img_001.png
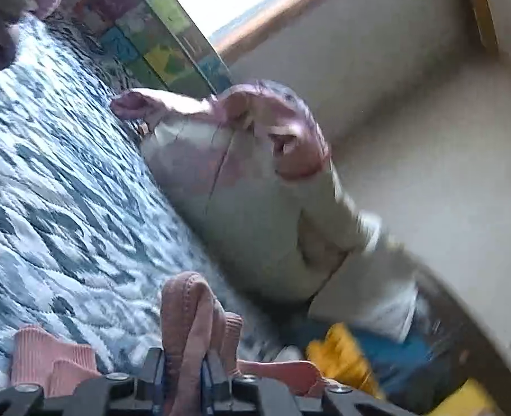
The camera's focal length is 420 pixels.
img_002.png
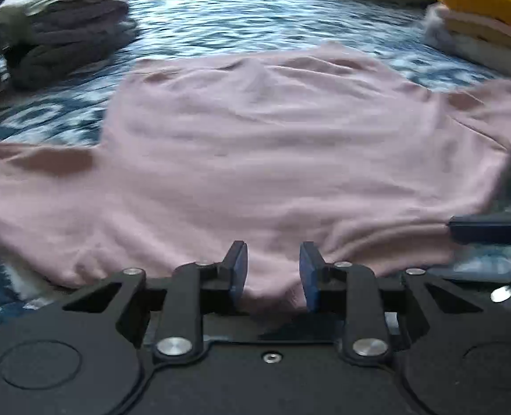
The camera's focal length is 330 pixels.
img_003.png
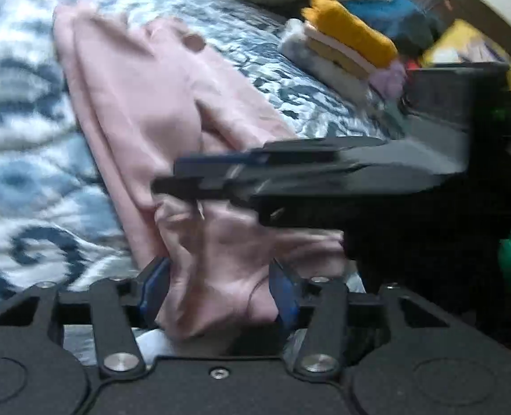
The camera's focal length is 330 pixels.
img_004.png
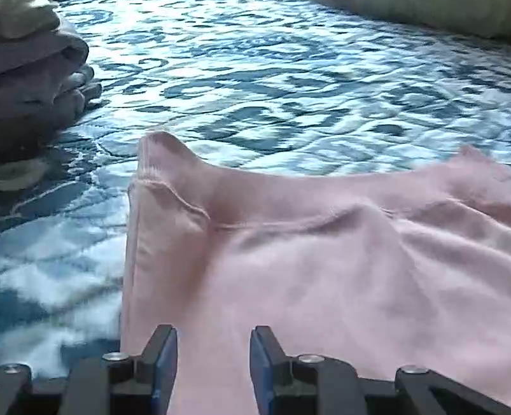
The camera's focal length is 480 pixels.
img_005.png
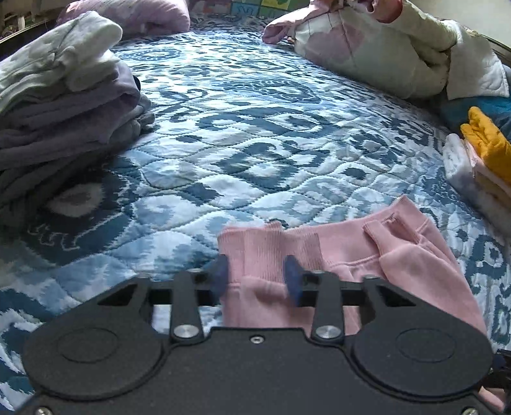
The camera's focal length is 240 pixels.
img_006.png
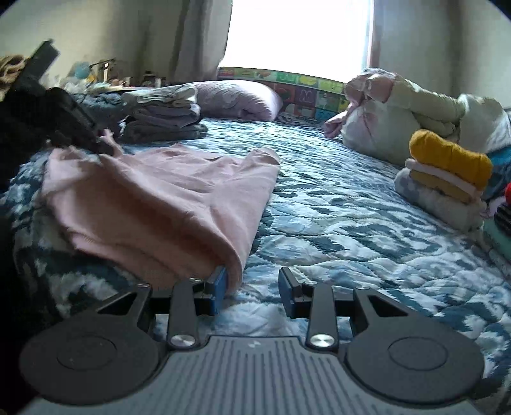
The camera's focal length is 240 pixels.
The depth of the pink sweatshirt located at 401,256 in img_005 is 187 mm.
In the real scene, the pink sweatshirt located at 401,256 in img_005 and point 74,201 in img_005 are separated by 314 mm, point to point.
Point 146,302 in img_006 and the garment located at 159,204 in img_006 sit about 107 mm from each other.
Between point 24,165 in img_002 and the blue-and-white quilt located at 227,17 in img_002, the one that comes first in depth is point 24,165 in img_002.
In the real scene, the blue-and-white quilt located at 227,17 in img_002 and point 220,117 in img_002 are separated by 440 mm, point to point.
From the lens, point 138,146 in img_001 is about 1082 mm away.
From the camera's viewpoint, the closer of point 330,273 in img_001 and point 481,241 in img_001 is point 330,273 in img_001.
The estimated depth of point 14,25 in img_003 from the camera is 226 mm.
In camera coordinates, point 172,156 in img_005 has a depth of 254 mm.
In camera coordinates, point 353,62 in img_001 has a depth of 1958 mm.
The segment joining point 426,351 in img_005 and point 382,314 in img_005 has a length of 20 mm.
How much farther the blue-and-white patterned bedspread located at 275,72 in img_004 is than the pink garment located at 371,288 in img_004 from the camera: 277 mm.
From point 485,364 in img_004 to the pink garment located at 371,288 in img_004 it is 73 mm.
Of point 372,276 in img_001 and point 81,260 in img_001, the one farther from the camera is point 372,276 in img_001.
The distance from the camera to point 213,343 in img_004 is 209 mm.
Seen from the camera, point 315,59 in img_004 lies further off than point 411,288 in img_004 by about 332 mm.
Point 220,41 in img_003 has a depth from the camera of 476 mm.
